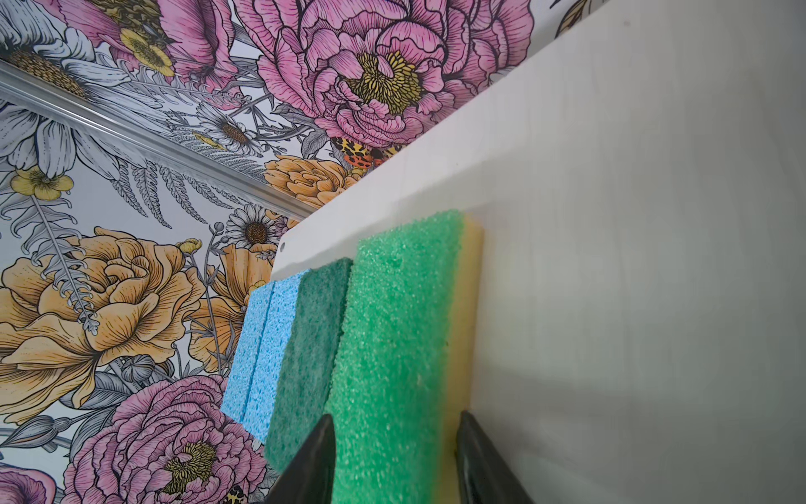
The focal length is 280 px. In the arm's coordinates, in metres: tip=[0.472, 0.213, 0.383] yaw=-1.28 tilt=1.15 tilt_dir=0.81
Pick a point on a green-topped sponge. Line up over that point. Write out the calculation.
Green-topped sponge: at (399, 400)
Where the gripper would land: (412, 424)
Offset right in the picture ≈ -0.006 m
Offset up in the picture ≈ 0.007 m
Picture right, in the arm's axes = (cos(yaw), sin(yaw)) = (cos(-1.28), sin(-1.28)) = (0.287, -0.958)
Picture up, in the arm's axes = (-sin(yaw), cos(yaw)) = (0.958, 0.287)
Move = offset right * picture right + offset up * picture up = -0.006 * (0.287, -0.958) + 0.007 * (0.958, 0.287) = (0.005, 0.008) m
New position = tip + move = (0.472, 0.213) + (0.005, 0.008) = (0.477, 0.221) m
Length of the move = sqrt(0.005^2 + 0.008^2) = 0.009 m
Lined up before the move (within 0.02 m)? 0.009 < 0.02, so yes
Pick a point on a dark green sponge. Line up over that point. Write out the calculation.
Dark green sponge: at (303, 385)
Where the gripper would land: (412, 424)
Offset right in the picture ≈ -0.089 m
Offset up in the picture ≈ 0.016 m
Picture right, in the arm's axes = (cos(yaw), sin(yaw)) = (cos(-1.28), sin(-1.28)) = (0.287, -0.958)
Picture up, in the arm's axes = (-sin(yaw), cos(yaw)) = (0.958, 0.287)
Move = offset right * picture right + offset up * picture up = -0.089 * (0.287, -0.958) + 0.016 * (0.958, 0.287) = (-0.010, 0.090) m
New position = tip + move = (0.472, 0.213) + (-0.010, 0.090) = (0.462, 0.303) m
Length of the move = sqrt((-0.010)^2 + 0.090^2) = 0.091 m
Lined up before the move (within 0.02 m)? 0.091 >= 0.02, so no
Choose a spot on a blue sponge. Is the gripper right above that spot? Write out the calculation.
Blue sponge: at (236, 394)
Where the gripper would land: (412, 424)
Offset right in the picture ≈ -0.236 m
Offset up in the picture ≈ 0.015 m
Picture right, in the arm's axes = (cos(yaw), sin(yaw)) = (cos(-1.28), sin(-1.28)) = (0.287, -0.958)
Picture up, in the arm's axes = (-sin(yaw), cos(yaw)) = (0.958, 0.287)
Move = offset right * picture right + offset up * picture up = -0.236 * (0.287, -0.958) + 0.015 * (0.958, 0.287) = (-0.053, 0.230) m
New position = tip + move = (0.472, 0.213) + (-0.053, 0.230) = (0.419, 0.443) m
Length of the move = sqrt((-0.053)^2 + 0.230^2) = 0.236 m
Lined up (within 0.02 m)? 0.236 >= 0.02, so no
